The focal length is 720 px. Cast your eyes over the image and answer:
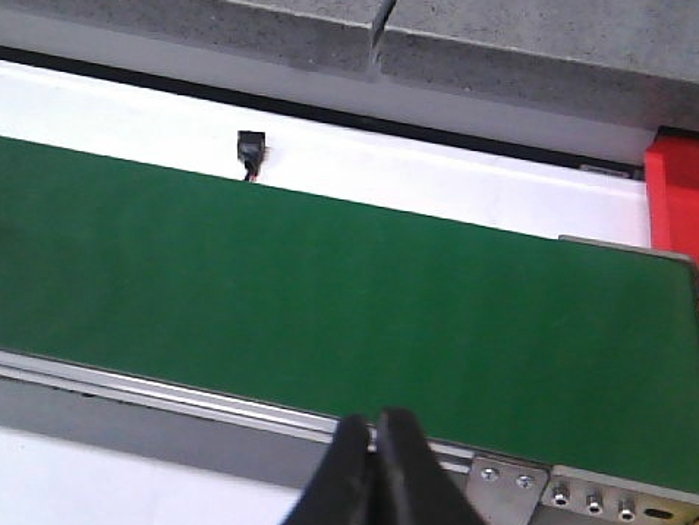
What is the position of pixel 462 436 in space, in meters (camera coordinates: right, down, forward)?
(0.051, 0.078, 0.321)

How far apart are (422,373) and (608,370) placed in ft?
0.302

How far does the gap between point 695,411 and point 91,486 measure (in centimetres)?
29.9

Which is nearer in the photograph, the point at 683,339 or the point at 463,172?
the point at 683,339

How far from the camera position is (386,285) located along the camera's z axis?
1.261 feet

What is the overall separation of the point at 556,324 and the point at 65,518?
264 mm

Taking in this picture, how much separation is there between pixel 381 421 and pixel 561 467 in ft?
0.765

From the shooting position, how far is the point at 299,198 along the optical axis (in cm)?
42.8

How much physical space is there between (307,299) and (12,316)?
0.143 metres

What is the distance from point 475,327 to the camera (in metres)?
0.366

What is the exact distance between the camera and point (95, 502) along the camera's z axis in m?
0.367

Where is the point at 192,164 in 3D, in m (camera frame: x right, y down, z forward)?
(-0.120, -0.075, 0.559)

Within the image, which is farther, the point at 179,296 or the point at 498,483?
the point at 179,296

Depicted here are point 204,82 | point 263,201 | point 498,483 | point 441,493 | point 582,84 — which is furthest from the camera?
point 204,82

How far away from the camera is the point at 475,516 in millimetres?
81

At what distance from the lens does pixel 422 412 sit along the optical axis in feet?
1.078

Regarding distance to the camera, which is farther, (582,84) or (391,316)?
(582,84)

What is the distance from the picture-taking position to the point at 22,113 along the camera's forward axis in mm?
594

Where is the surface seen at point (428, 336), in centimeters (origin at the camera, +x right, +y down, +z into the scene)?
(4.0, 3.7, 36.1)

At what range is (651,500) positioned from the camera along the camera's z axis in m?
0.305

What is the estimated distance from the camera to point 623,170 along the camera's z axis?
1.894 ft

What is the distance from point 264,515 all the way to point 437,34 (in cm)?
35.3

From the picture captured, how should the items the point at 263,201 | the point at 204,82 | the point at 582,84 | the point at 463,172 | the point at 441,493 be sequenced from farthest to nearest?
1. the point at 204,82
2. the point at 463,172
3. the point at 582,84
4. the point at 263,201
5. the point at 441,493
